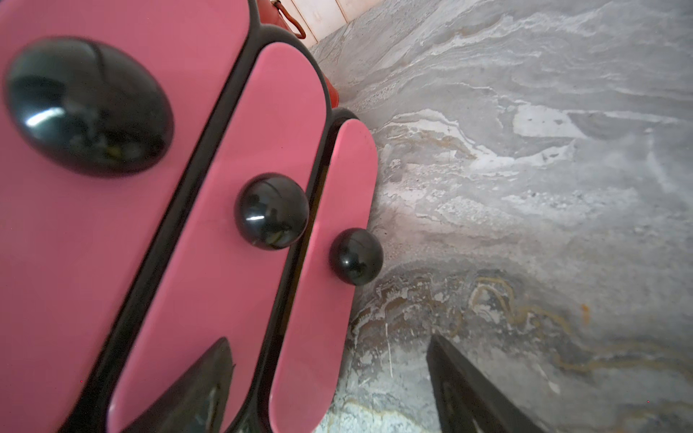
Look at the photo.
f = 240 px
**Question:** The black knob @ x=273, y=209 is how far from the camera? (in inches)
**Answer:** 3.7 inches or so.

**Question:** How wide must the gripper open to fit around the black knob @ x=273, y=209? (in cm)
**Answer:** It measures about 2.9 centimeters.

